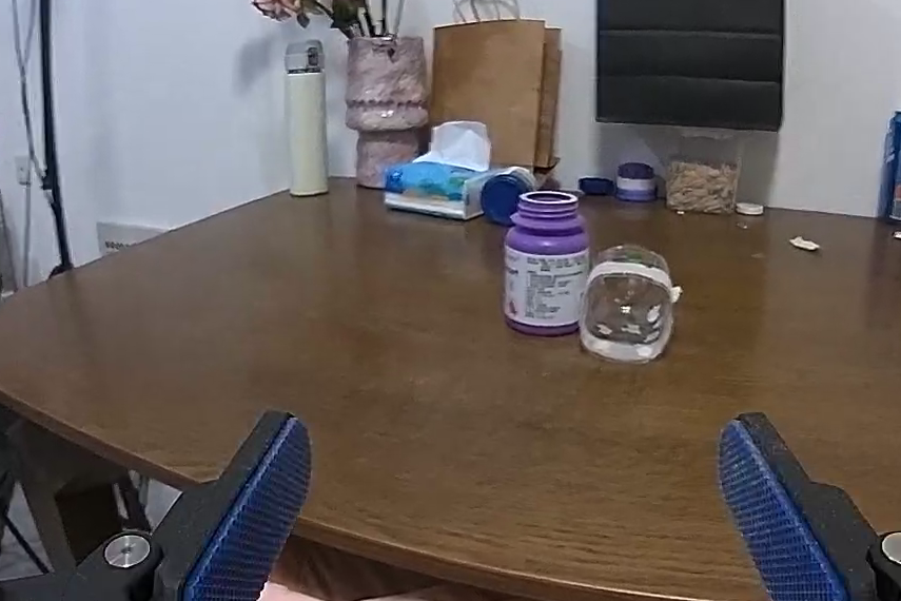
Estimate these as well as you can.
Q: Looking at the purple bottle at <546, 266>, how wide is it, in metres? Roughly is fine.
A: 0.06 metres.
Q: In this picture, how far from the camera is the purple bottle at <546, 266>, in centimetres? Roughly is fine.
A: 47 centimetres.
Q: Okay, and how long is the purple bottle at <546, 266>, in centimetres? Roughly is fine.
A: 11 centimetres.
